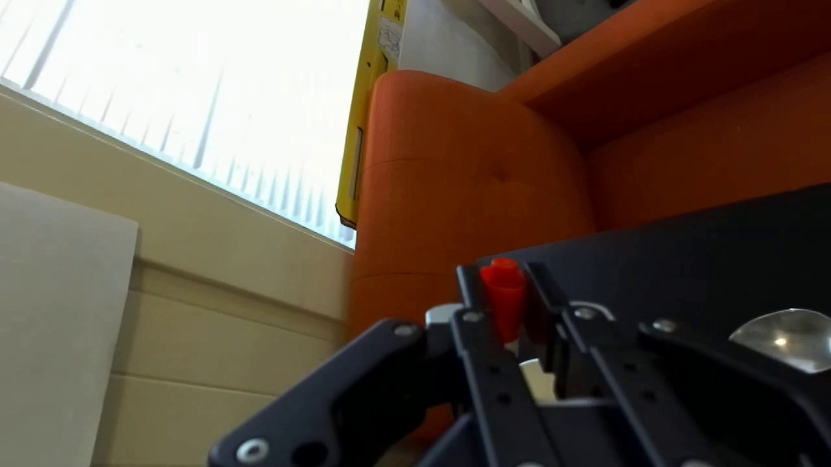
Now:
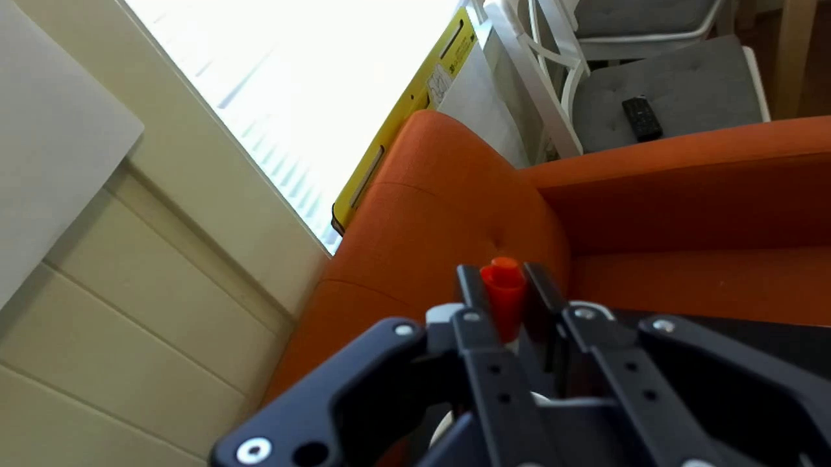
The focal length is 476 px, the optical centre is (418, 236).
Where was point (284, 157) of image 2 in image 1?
[273, 179]
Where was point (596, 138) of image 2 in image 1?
[569, 18]
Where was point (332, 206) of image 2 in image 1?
[335, 206]
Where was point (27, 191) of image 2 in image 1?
[70, 327]
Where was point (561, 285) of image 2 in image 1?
[579, 188]
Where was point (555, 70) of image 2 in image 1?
out of view
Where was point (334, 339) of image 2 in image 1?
hidden
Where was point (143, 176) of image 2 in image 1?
[158, 264]
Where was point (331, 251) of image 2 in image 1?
[352, 248]
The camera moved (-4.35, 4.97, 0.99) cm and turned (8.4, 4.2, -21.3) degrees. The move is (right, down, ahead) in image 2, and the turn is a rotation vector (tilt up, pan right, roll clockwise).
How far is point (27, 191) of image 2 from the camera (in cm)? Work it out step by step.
In image 1: (70, 327)
Lens distortion: small
Corrected for the turn = (70, 327) rotated by (-8.4, -4.2, 21.3) degrees = (-17, 255)
Shift in y = 255 − 191 = 64 px
Pixels from centre = 255 − 236 = 19 px
Depth = (focal length × move down − pixels from centre × move ahead) ÷ shift = (476 × 4.97 − 19 × 0.99) ÷ 64 = (2365.72 − 18.81) ÷ 64 = 2346.91 ÷ 64 = 36.7 cm
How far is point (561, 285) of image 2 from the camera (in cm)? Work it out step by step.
In image 1: (579, 188)
Lens distortion: small
Corrected for the turn = (579, 188) rotated by (-8.4, -4.2, 21.3) degrees = (536, 311)
Shift in y = 311 − 285 = 26 px
Pixels from centre = 311 − 236 = 75 px
Depth = (focal length × move down − pixels from centre × move ahead) ÷ shift = (476 × 4.97 − 75 × 0.99) ÷ 26 = (2365.72 − 74.25) ÷ 26 = 2291.47 ÷ 26 = 88.1 cm
